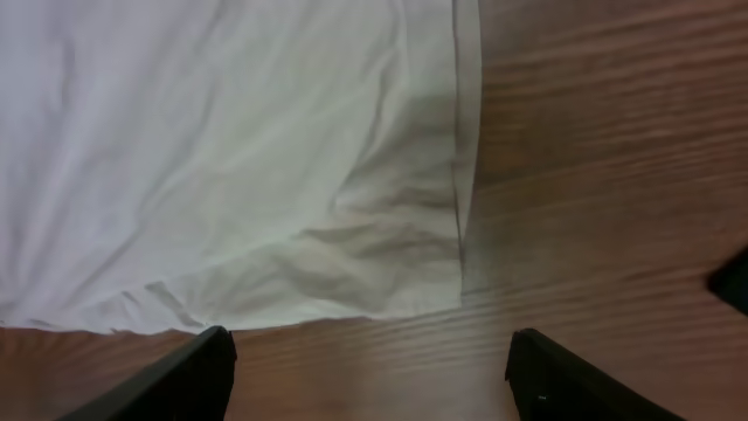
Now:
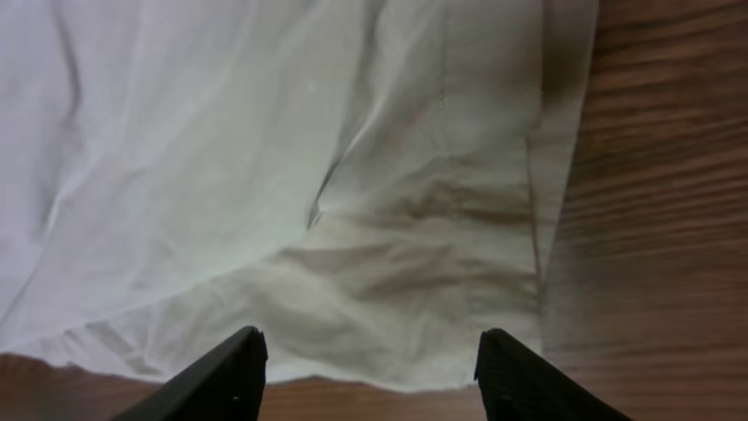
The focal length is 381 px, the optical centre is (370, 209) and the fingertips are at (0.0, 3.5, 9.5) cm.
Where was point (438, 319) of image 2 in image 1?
[404, 267]
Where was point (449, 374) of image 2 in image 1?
[408, 303]
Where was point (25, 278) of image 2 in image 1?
[116, 247]
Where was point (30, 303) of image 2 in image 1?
[121, 265]
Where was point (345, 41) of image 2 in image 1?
[362, 110]
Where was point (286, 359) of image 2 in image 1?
[307, 300]
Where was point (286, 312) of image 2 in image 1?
[304, 273]
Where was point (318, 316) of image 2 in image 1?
[326, 273]
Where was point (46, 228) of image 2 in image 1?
[145, 209]
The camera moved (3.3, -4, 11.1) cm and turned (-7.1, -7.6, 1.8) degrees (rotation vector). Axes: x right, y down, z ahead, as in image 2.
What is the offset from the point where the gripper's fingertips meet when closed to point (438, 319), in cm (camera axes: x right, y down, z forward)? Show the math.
Same point in image 1: (404, 267)
Lens distortion: small
Corrected for the turn = (404, 267) rotated by (7.1, 7.6, -1.8) degrees = (456, 218)
Disparity in y = 218 - 319 = -101 px
Pixels from centre = 218 - 209 = 9 px
Depth = (focal length · move down - pixels from centre · move ahead) / disparity = (381 · (-4) - 9 · 11.1) / (-101) = (-1524 - 99.9) / (-101) = -1623.9 / (-101) = 16.1 cm
Right of the camera = (x - centre x) · depth / focal length = (438 - 370) · 16.1 / 381 = 2.9 cm
Down from the camera = (y - centre y) · depth / focal length = (319 - 209) · 16.1 / 381 = 4.6 cm
Offset = (right, down, depth) - fingertips = (2.9, 4.6, 16.1) - (0.0, 3.5, 9.5) = (2.9, 1.1, 6.6) cm
Between the fingers? no
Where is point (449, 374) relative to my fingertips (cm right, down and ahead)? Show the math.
Same point in image 1: (408, 303)
Lens distortion: small
Corrected for the turn = (408, 303) rotated by (7.1, 7.6, -1.8) degrees = (461, 254)
Disparity in y = 254 - 374 = -120 px
Pixels from centre = 254 - 209 = 45 px
Depth = (focal length · move down - pixels from centre · move ahead) / disparity = (381 · (-4) - 45 · 11.1) / (-120) = (-1524 - 499.5) / (-120) = -2023.5 / (-120) = 16.9 cm
Right of the camera = (x - centre x) · depth / focal length = (449 - 370) · 16.9 / 381 = 3.5 cm
Down from the camera = (y - centre y) · depth / focal length = (374 - 209) · 16.9 / 381 = 7.3 cm
Offset = (right, down, depth) - fingertips = (3.5, 7.3, 16.9) - (0.0, 3.5, 9.5) = (3.5, 3.8, 7.4) cm
Between the fingers? no
